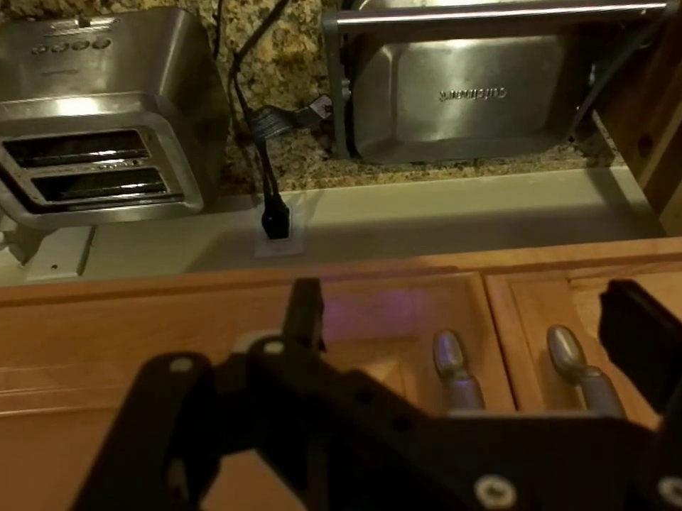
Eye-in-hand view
<question>What's the z-distance of the spot at (527, 395) from the camera? I need it in inches.</question>
<answer>8.9</answer>
<question>Is it the case that the spot at (584, 429) lies farther from the camera than the spot at (264, 164)?</question>
<answer>Nope.</answer>
<question>please estimate depth for the spot at (355, 93)
I need it in inches.</question>
<answer>22.9</answer>
<question>Estimate how far from the lens the spot at (437, 321) is. I need it in inches.</question>
<answer>10.1</answer>
<question>What's the depth to the spot at (91, 207)? I need it in inches.</question>
<answer>25.8</answer>
